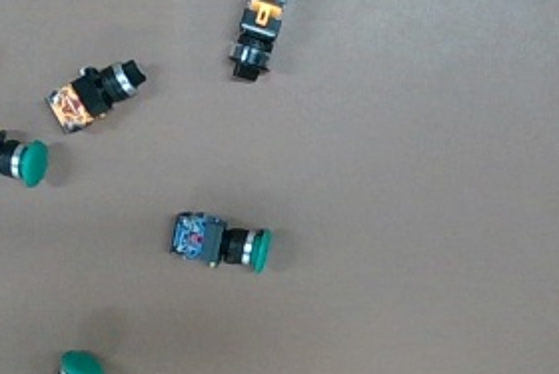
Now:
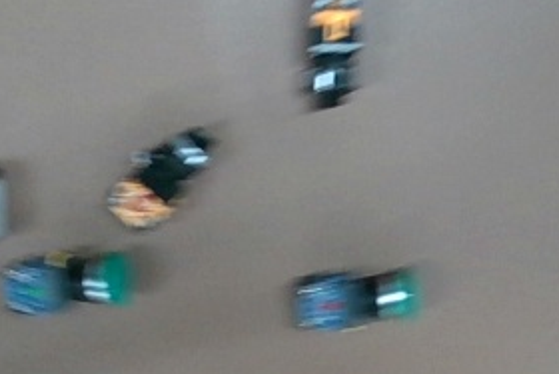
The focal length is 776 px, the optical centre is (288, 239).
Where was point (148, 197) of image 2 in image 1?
[82, 106]
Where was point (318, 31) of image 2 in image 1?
[248, 13]
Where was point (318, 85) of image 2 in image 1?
[237, 57]
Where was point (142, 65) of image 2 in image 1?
[108, 0]
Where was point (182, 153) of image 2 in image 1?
[118, 79]
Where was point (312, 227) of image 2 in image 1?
[204, 172]
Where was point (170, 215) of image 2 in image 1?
[94, 126]
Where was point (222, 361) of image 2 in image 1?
[99, 261]
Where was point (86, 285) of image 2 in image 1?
[13, 162]
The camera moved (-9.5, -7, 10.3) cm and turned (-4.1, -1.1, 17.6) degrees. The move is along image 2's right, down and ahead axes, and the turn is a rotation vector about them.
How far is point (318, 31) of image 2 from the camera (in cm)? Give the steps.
In image 1: (248, 13)
Lens distortion: small
Without the rotation = (248, 13) rotated by (4.1, 1.1, -17.6) degrees = (186, -26)
Disparity in x = 186 - 318 = -132 px
Pixels from centre = 186 - 288 = -102 px
Depth = (focal length * move right - pixels from centre * move ahead) / disparity = (776 * (-9.5) - (-102) * 10.3) / (-132) = (-7372 - (-1050.6)) / (-132) = -6321.4 / (-132) = 47.9 cm
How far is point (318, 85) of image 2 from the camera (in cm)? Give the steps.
In image 1: (237, 57)
Lens distortion: small
Without the rotation = (237, 57) rotated by (4.1, 1.1, -17.6) degrees = (189, 21)
Disparity in x = 189 - 318 = -129 px
Pixels from centre = 189 - 288 = -99 px
Depth = (focal length * move right - pixels from centre * move ahead) / disparity = (776 * (-9.5) - (-99) * 10.3) / (-129) = (-7372 - (-1019.7)) / (-129) = -6352.3 / (-129) = 49.2 cm
